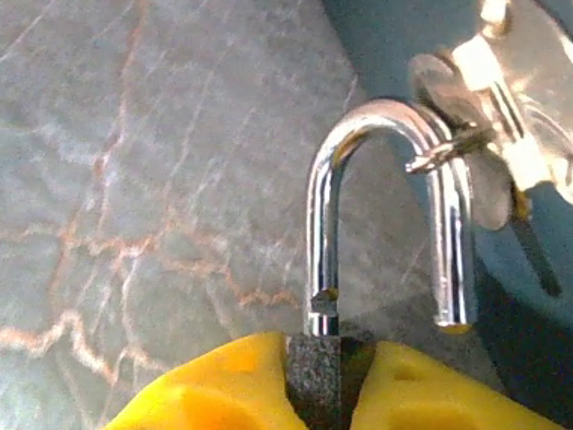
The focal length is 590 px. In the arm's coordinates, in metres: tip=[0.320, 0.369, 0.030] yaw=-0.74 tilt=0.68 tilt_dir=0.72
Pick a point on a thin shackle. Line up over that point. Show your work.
Thin shackle: pixel (412, 122)
Going straight down, the gripper lands at: (336, 363)
Offset right in the image ≈ 0.006 m
Offset up in the image ≈ 0.033 m
Image right, in the arm's axes = (cos(yaw), sin(yaw)) = (cos(-0.74), sin(-0.74)) = (0.738, -0.674)
Image up, in the arm's axes = (-sin(yaw), cos(yaw)) = (0.674, 0.738)
Move = offset right · image right + offset up · image up = 0.006 · (0.738, -0.674) + 0.033 · (0.674, 0.738) = (0.027, 0.020) m
New position = tip + move = (0.320, 0.369) + (0.027, 0.020) = (0.347, 0.389) m
Distance to move = √(0.027² + 0.020²) = 0.034 m
Lined up before moving (within 0.02 m)? 0.034 ≥ 0.02, so no
